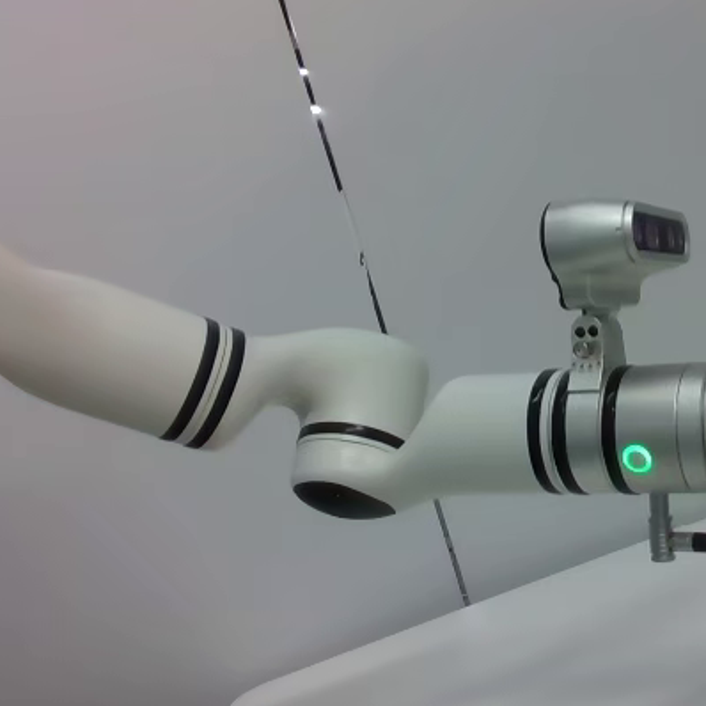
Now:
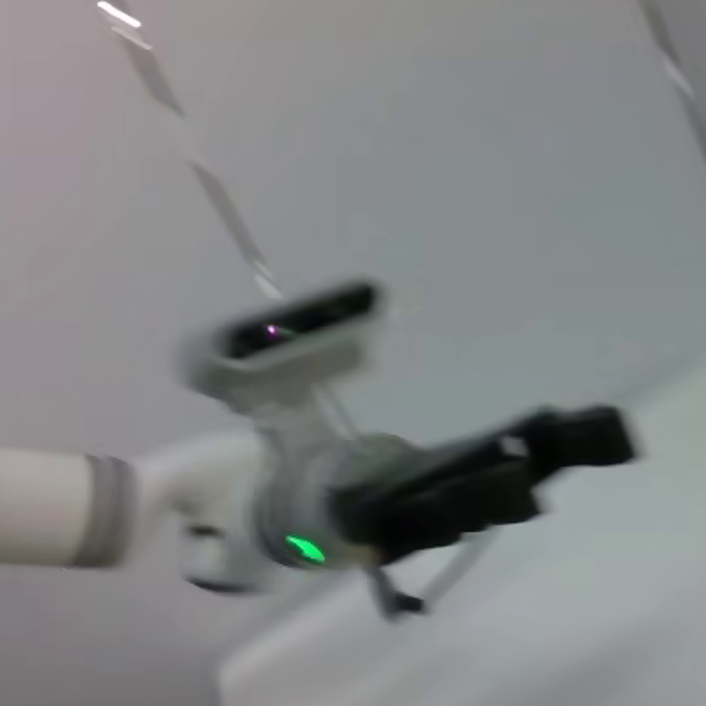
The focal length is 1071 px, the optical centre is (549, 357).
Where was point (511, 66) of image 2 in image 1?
[685, 159]
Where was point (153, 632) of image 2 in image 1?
[178, 658]
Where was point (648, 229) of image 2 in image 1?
out of view
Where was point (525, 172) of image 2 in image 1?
[677, 268]
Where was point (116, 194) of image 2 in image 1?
[268, 196]
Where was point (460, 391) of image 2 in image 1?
hidden
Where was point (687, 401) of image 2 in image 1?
out of view
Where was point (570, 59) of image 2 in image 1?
out of view
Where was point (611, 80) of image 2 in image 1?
out of view
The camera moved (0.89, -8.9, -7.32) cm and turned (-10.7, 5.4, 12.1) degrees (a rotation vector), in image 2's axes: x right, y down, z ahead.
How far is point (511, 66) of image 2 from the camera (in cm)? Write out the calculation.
Same point in image 1: (685, 159)
Lens distortion: small
With the camera's turn undone = (685, 159) rotated by (10.7, -5.4, -12.1) degrees = (520, -70)
Shift in y = -70 - 66 = -136 px
Pixels from centre = -70 - 357 = -427 px
Depth = (focal length * move down - pixels from centre * move ahead) / shift = (1071 * (-8.9) - (-427) * (-7.32)) / (-136) = (-9531.9 - 3125.64) / (-136) = -12657.54 / (-136) = 93.1 cm
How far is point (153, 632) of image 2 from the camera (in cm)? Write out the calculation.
Same point in image 1: (178, 658)
Lens distortion: small
With the camera's turn undone = (178, 658) rotated by (10.7, -5.4, -12.1) degrees = (131, 539)
Shift in y = 539 - 632 = -93 px
Pixels from centre = 539 - 357 = 182 px
Depth = (focal length * move down - pixels from centre * move ahead) / shift = (1071 * (-8.9) - 182 * (-7.32)) / (-93) = (-9531.9 - (-1332.24)) / (-93) = -8199.66 / (-93) = 88.2 cm
